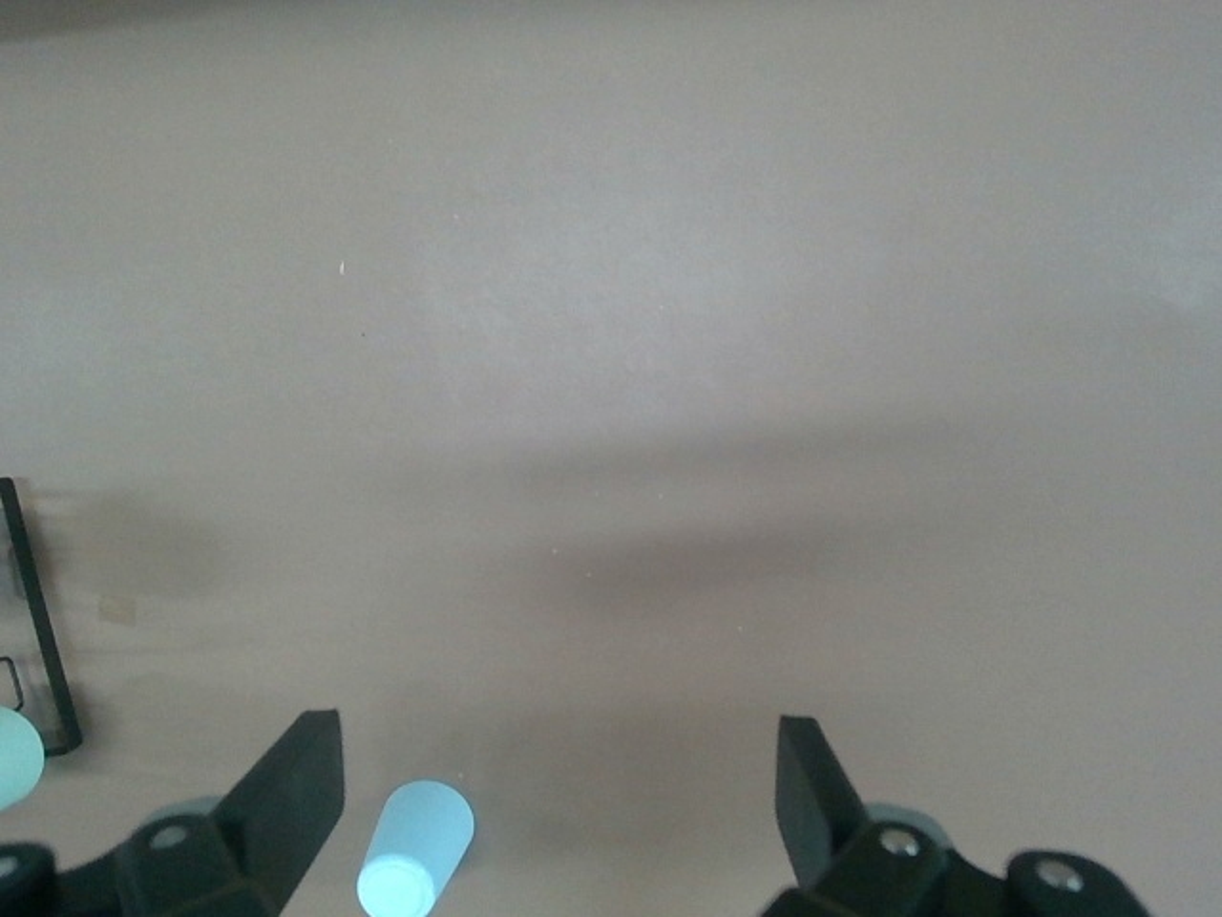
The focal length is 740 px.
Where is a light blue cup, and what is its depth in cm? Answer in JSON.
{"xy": [426, 826], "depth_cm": 55.5}
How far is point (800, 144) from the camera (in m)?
0.520
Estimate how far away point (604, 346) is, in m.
0.544
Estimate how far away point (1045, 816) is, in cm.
58.6
